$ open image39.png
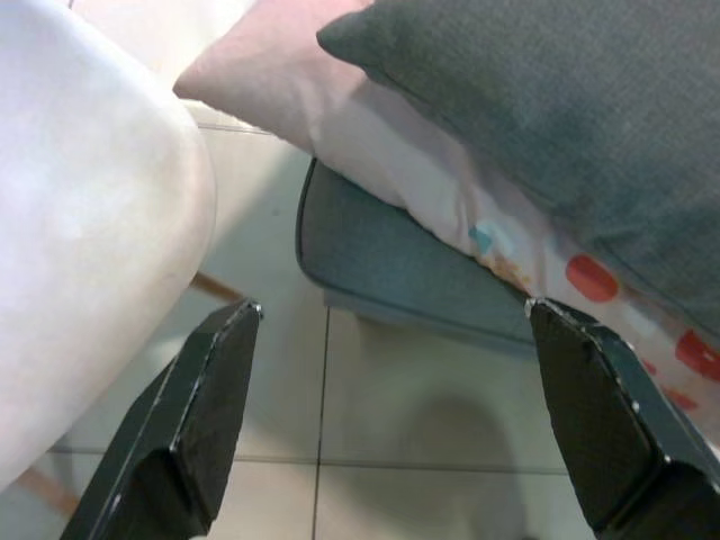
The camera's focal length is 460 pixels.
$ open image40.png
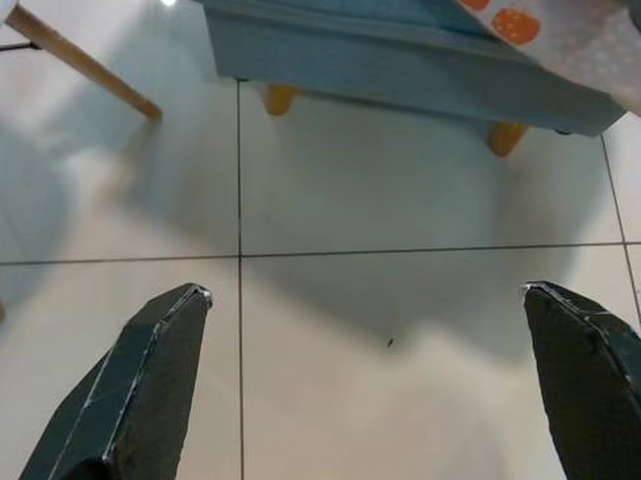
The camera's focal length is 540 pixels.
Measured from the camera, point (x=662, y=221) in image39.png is 23.9cm away.
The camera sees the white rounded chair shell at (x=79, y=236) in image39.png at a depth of 36.8cm.
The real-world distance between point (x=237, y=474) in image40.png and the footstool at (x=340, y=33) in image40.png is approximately 58.7cm.
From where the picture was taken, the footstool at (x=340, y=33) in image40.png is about 58.7cm away.
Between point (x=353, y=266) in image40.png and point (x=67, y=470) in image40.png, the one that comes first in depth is point (x=67, y=470) in image40.png.
